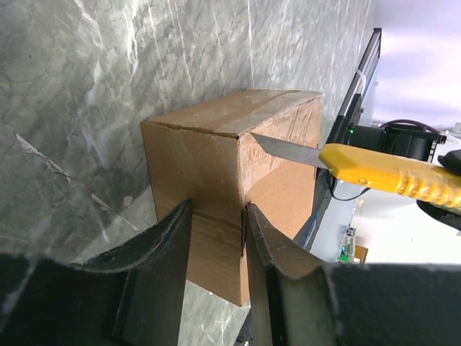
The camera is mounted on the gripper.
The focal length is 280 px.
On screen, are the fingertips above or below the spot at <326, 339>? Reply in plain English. In the picture, the fingertips are above the spot at <326, 339>.
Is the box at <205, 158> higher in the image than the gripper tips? Yes.
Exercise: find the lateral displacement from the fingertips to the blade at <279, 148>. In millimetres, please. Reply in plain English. The arm's lateral step to align the jaws with the blade at <279, 148> is 27 millimetres to the right.
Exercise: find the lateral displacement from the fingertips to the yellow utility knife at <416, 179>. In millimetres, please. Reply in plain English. The arm's lateral step to align the jaws with the yellow utility knife at <416, 179> is 74 millimetres to the right.
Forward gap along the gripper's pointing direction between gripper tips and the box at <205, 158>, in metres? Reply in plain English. In the gripper's forward direction, the gap from the tips to the box at <205, 158> measures 0.007 metres.
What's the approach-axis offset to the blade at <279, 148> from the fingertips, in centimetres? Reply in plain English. Ignoring sideways offset, the blade at <279, 148> is ahead of the fingertips along the approach axis by 0.6 centimetres.
